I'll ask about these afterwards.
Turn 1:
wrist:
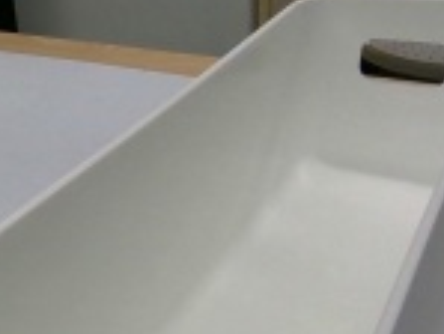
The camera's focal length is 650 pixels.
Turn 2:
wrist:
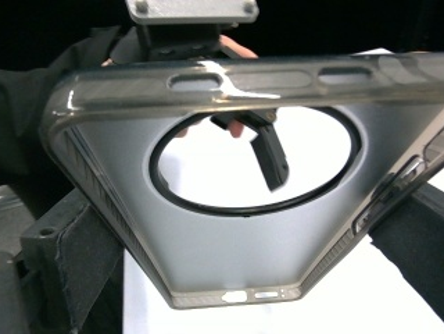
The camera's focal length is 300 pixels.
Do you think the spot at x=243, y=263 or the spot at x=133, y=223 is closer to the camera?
the spot at x=133, y=223

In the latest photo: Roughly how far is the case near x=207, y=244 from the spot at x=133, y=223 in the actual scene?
approx. 2.5cm

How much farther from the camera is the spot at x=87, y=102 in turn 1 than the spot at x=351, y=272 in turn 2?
23.6cm

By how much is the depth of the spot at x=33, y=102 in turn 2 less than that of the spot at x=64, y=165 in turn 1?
10.0cm

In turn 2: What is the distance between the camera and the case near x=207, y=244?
approx. 9.5cm

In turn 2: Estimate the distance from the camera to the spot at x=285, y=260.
approx. 11.5cm

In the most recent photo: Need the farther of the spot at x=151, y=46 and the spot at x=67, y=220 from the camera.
the spot at x=151, y=46

